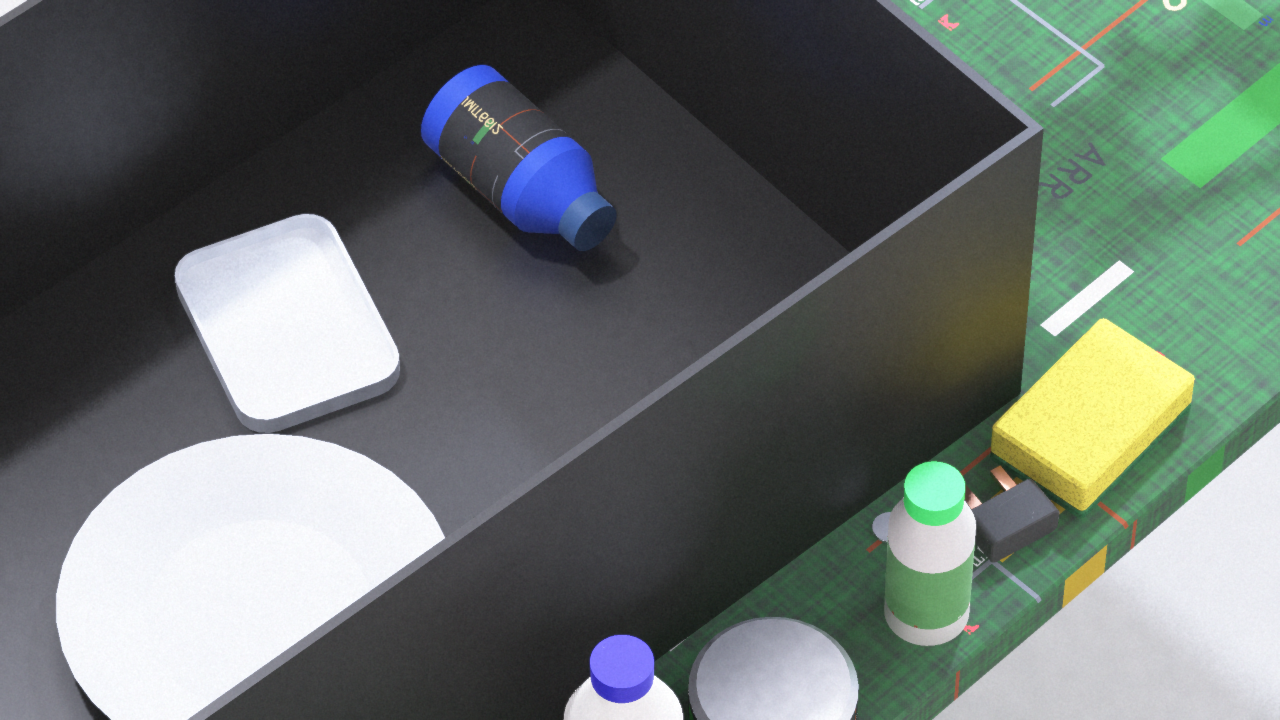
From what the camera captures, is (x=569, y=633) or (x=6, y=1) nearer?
(x=569, y=633)

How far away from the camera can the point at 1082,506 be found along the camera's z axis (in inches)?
100.96

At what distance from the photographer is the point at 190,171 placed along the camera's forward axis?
8.825ft

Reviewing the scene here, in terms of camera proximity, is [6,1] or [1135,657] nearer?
[1135,657]

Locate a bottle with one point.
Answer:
(517, 158)

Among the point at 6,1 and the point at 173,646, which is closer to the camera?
the point at 173,646

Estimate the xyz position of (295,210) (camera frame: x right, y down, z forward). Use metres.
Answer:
(-0.188, -0.081, 2.698)

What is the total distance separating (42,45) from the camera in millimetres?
2527

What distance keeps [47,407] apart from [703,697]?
40.3cm

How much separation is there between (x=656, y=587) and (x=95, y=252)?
403 millimetres

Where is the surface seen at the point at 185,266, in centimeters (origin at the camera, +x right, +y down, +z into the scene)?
(-24.5, -5.0, 266.7)

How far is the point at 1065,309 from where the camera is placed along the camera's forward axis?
265.6 centimetres

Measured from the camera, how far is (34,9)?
2.504m

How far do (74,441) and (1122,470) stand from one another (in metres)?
0.549

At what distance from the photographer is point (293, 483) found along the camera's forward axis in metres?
2.574

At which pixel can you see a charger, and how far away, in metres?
[1011,516], 2.553 metres

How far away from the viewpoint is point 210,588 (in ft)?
8.347

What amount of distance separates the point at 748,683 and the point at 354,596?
8.48 inches

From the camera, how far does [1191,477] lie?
102.26 inches
